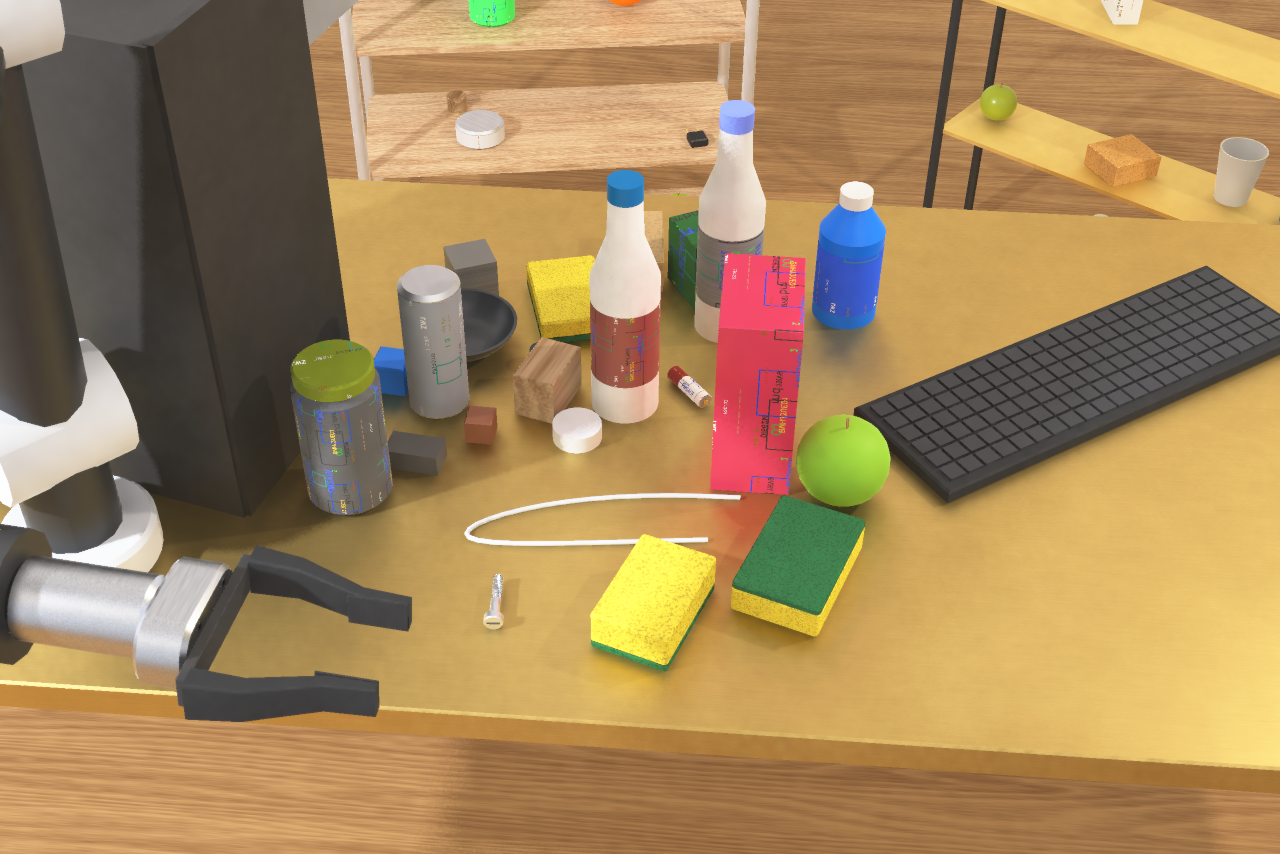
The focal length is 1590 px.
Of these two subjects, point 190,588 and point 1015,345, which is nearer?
point 190,588

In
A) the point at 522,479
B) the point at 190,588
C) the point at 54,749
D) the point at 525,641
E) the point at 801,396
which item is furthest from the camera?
the point at 54,749

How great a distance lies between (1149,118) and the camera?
3347mm

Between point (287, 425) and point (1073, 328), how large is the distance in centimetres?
72.3

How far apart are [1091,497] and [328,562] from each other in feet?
2.076

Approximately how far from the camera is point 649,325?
1341mm

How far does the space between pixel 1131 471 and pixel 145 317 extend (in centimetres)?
81.8

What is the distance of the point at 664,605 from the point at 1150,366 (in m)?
0.546

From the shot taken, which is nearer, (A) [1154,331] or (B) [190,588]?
(B) [190,588]

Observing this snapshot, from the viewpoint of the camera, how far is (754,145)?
3.250 meters

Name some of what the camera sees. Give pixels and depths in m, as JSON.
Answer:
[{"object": "bottle", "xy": [849, 260], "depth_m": 1.458}, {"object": "box", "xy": [757, 372], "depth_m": 1.250}]

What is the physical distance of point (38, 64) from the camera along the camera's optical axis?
1072 millimetres

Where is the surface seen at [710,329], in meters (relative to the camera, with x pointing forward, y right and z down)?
(1.485, 0.066, -0.091)

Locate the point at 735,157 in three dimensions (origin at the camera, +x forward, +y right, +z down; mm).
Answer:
(1377, 83, -234)

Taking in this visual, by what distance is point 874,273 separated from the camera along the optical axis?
4.846ft

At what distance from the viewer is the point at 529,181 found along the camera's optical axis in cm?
313.7

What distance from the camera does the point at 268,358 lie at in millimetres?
1277

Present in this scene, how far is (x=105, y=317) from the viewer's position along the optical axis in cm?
120.9
